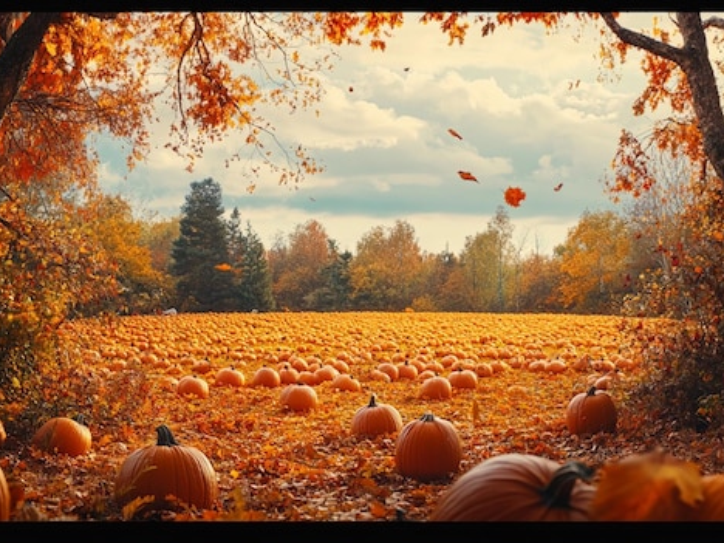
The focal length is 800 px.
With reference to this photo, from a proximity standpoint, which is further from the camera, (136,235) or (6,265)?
(136,235)

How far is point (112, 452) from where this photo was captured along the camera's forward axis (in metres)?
6.68

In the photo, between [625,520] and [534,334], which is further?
[534,334]

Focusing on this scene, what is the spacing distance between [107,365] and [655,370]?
8.05 meters

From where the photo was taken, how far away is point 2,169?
11856mm

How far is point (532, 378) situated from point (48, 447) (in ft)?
26.6

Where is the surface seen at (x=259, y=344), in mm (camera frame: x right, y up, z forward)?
(-2185, -1548, 17201)

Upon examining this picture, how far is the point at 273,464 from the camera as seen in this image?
6056 mm

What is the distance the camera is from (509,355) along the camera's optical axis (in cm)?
1495

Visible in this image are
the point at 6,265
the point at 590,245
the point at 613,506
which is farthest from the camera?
the point at 590,245

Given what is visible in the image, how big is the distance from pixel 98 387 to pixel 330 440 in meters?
2.24

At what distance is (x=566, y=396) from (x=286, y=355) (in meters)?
5.81

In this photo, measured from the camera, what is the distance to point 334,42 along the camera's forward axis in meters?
9.08

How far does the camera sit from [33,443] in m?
6.37

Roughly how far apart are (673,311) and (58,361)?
5.77 metres

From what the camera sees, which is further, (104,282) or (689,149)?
(689,149)

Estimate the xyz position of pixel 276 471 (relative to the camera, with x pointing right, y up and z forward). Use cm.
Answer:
(-63, -146, 592)

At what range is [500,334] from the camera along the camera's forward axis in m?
18.7

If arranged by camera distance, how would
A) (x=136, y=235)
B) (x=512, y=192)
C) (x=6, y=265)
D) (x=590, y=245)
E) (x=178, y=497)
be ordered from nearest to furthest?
(x=178, y=497) → (x=6, y=265) → (x=512, y=192) → (x=136, y=235) → (x=590, y=245)

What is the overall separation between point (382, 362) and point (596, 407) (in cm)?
715

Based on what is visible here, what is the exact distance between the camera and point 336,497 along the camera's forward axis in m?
5.00

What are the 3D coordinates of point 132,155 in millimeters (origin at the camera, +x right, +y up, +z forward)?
(-3598, 1819, 12742)

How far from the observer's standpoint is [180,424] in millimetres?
8482
